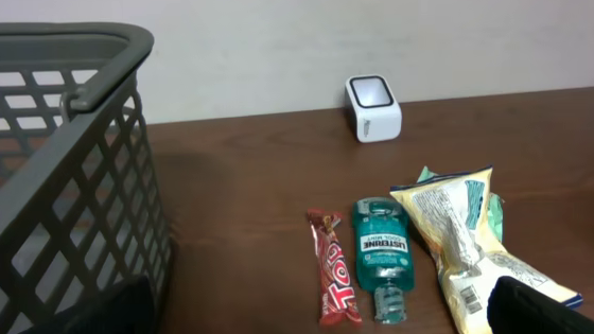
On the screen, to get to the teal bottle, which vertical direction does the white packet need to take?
down

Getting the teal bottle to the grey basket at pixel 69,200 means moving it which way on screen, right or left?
left

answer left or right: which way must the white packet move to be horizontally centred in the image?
left

